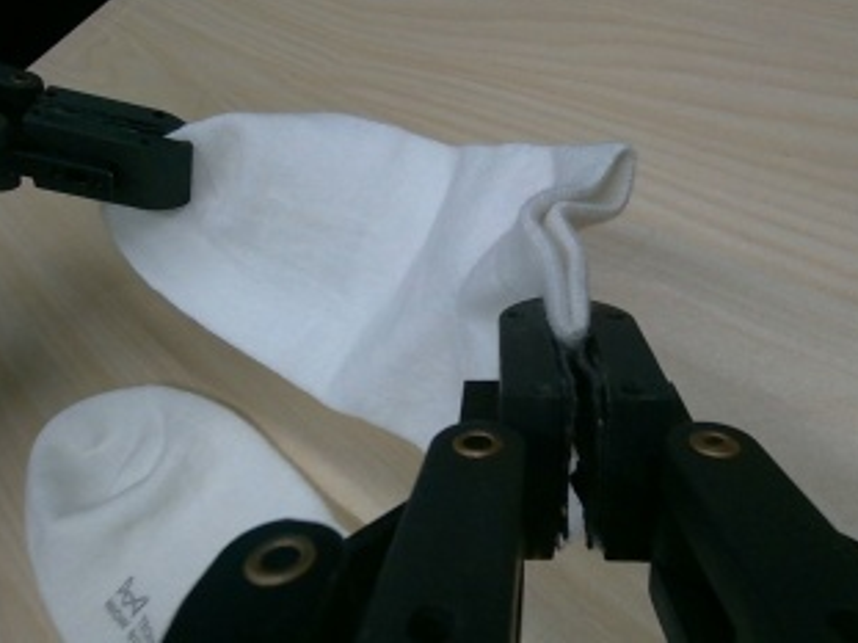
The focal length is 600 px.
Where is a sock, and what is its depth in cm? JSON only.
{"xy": [158, 478], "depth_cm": 19.8}
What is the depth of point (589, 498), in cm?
8.1
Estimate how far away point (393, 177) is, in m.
0.17
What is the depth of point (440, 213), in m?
0.16
